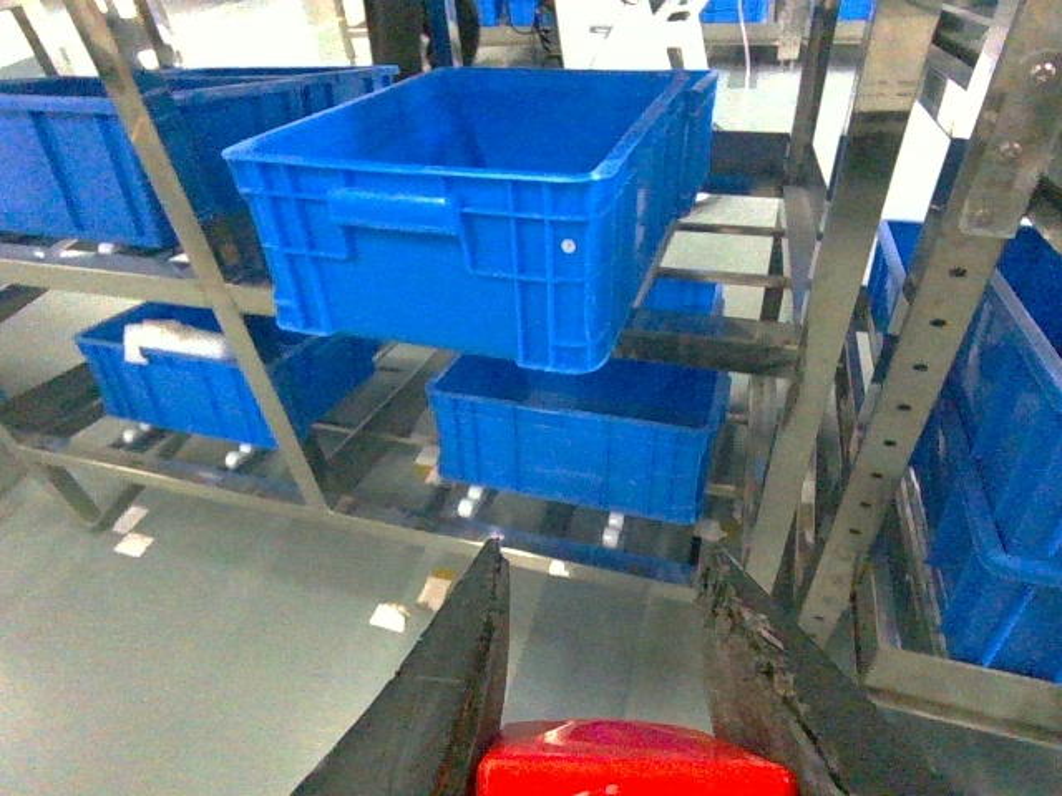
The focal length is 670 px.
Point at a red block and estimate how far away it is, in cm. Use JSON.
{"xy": [634, 758], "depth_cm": 6.8}
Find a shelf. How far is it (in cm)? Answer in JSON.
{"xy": [199, 249], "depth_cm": 74.8}
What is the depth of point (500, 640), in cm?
8.3
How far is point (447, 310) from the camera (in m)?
0.56
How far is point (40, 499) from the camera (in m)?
1.48
